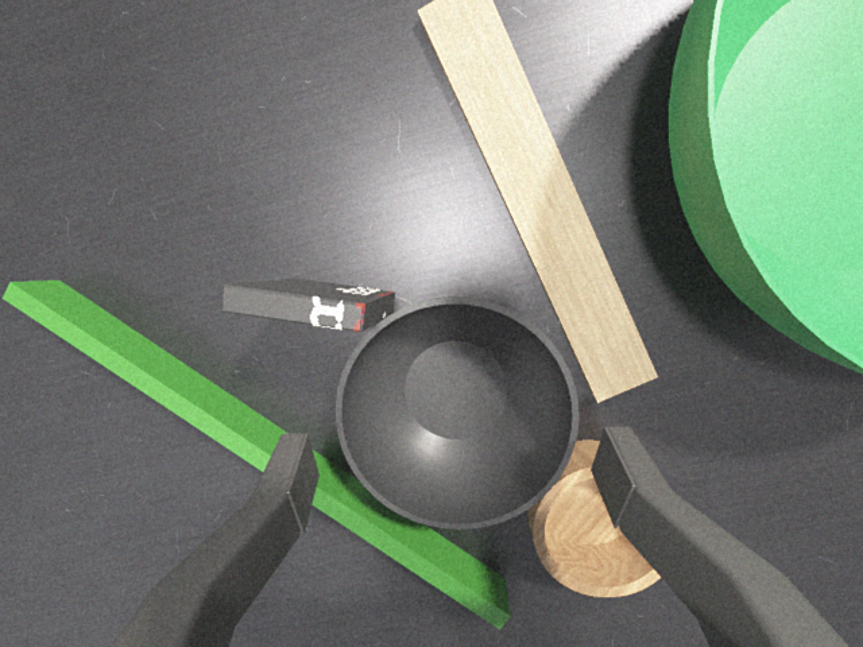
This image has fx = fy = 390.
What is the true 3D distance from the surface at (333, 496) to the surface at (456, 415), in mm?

67

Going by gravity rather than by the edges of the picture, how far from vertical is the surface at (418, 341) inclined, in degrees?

51

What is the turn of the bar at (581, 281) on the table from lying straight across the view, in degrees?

64

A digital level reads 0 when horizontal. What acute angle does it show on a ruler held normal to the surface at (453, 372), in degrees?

90

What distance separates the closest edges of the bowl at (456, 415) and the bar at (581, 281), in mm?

20

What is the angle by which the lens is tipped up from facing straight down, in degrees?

9

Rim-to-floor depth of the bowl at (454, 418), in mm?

34

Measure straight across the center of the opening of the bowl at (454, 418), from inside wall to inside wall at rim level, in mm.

89

